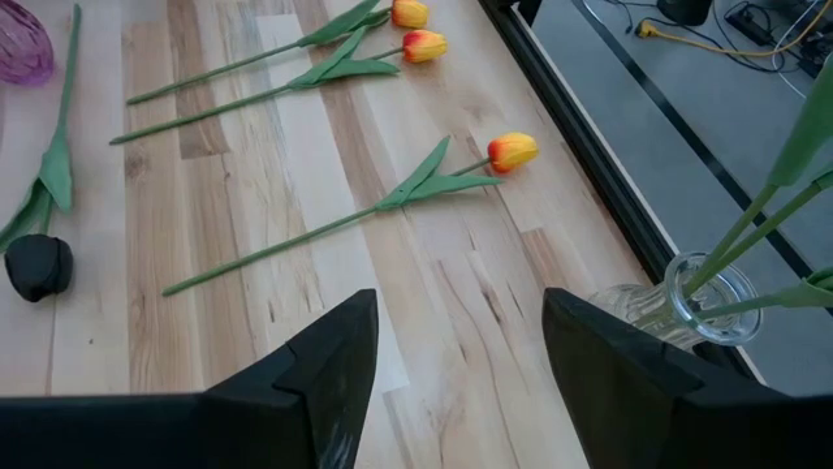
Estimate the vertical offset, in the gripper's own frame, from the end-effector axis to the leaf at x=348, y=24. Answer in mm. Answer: up 113
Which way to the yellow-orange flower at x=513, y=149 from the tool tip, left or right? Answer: right
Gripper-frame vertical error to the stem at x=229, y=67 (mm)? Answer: up 68
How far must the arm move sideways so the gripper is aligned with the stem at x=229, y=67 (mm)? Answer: left 203
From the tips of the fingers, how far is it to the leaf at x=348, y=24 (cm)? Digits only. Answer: 43.7
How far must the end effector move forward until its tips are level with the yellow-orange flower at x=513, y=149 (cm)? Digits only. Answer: 28.7
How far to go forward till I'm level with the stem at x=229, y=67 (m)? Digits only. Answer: 0.353
